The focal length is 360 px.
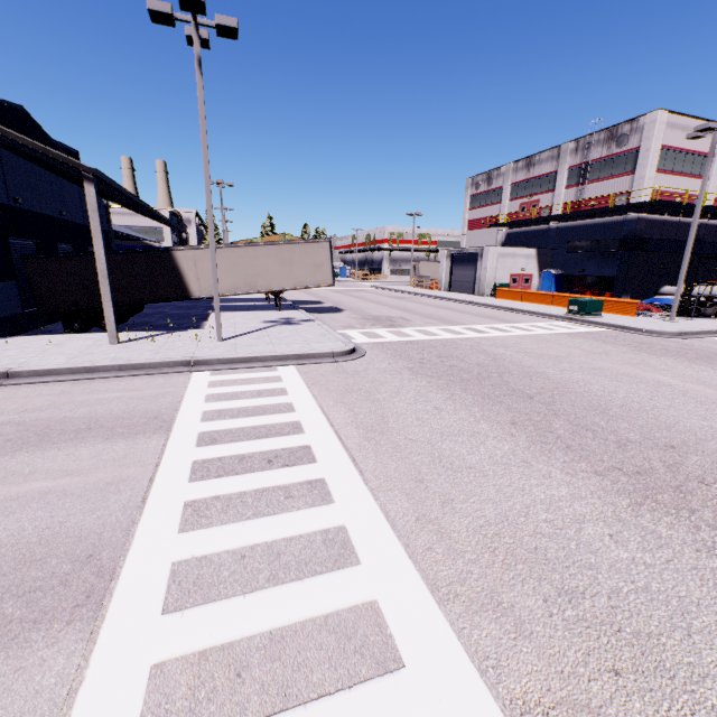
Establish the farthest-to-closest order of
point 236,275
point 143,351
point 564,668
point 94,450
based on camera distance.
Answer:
point 236,275 → point 143,351 → point 94,450 → point 564,668

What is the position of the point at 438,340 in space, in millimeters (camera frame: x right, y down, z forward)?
(3470, -801, 15531)

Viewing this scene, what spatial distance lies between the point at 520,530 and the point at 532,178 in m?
45.0

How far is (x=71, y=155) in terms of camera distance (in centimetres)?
2531

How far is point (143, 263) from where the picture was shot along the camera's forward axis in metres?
18.8

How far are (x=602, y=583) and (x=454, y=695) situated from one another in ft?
6.59

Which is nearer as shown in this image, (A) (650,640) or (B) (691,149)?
(A) (650,640)

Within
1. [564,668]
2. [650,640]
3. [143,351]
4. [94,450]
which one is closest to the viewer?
[564,668]

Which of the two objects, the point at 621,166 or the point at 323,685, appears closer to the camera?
the point at 323,685

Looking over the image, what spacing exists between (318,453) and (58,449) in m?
4.26

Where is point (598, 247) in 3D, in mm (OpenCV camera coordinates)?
(21125, -9799, 31516)

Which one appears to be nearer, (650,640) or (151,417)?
(650,640)

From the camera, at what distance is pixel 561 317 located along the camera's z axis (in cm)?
2252

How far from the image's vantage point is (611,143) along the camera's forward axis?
3134 centimetres

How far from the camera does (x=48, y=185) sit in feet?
68.5

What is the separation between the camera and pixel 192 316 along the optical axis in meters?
23.1

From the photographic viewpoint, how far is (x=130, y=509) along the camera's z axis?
4.51m

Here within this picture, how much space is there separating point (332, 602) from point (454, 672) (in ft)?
3.76

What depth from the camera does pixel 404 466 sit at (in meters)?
5.62

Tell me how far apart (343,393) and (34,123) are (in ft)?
81.4

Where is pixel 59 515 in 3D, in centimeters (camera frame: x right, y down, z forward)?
(-364, 192, 437)

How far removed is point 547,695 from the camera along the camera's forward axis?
2641 millimetres

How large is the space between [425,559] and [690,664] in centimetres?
219
